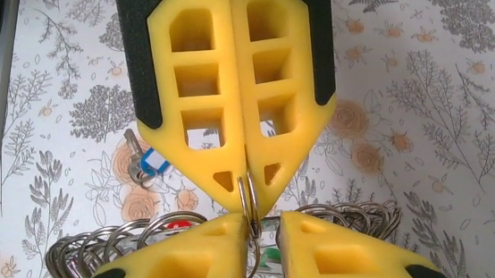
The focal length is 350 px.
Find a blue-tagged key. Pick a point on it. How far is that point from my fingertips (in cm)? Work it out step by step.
Where the fingertips would meet: at (264, 228), depth ≈ 9.3 cm
Blue-tagged key: at (155, 164), depth ≈ 29.8 cm
Forward = object depth - fingertip depth = 29.8 - 9.3 = 20.5 cm
Right of the fingertips ≈ -9.1 cm
Down from the fingertips ≈ 2.4 cm
Total distance = √(forward² + right² + down²) = √(20.5² + (-9.1)² + 2.4²) = 22.6 cm
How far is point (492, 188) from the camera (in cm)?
30.6
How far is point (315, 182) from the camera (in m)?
0.301
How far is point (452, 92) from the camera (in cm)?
35.3
